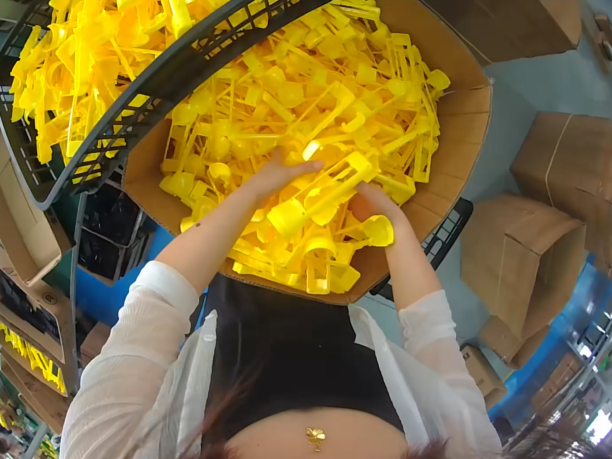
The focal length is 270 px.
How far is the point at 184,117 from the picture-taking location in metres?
0.476

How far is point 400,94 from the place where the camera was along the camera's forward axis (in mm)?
495

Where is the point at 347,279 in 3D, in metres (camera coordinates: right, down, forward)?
(0.076, 0.089, 0.480)

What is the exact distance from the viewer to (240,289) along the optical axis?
0.485 m

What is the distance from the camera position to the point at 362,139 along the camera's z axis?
457 mm

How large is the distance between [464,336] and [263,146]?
1.812 metres

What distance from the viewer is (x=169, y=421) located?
133 mm

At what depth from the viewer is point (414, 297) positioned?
14.67 inches

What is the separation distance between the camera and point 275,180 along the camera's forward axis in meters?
0.377

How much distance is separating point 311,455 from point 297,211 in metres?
0.282

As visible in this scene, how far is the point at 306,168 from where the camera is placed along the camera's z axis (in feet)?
1.277

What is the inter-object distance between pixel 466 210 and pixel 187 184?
72.4 centimetres

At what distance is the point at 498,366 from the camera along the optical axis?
1279mm

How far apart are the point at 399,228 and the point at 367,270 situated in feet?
0.454

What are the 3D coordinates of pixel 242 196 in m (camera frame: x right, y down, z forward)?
(-0.085, -0.045, 0.356)

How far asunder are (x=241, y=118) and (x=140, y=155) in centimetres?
22.6

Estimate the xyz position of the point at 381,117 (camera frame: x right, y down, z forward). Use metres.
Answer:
(0.170, -0.243, 0.541)
